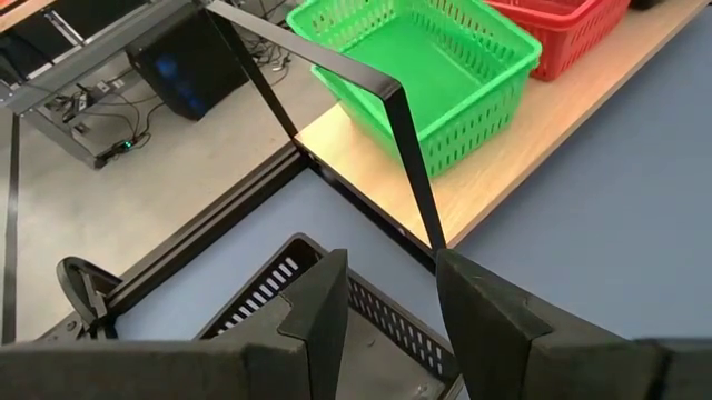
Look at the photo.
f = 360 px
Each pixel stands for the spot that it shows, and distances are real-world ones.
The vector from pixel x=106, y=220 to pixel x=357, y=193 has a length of 2.00 m.
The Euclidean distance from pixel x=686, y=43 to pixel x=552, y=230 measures 0.25 m.
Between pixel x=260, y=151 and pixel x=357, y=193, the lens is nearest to pixel x=357, y=193.
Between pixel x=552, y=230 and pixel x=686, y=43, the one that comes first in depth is pixel x=552, y=230.
